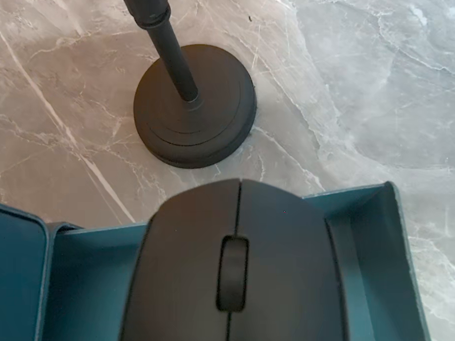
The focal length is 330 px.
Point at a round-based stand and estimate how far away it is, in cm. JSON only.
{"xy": [192, 133], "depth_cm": 29.0}
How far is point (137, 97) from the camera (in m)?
0.308
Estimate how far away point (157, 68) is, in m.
0.314
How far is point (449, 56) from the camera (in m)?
0.305
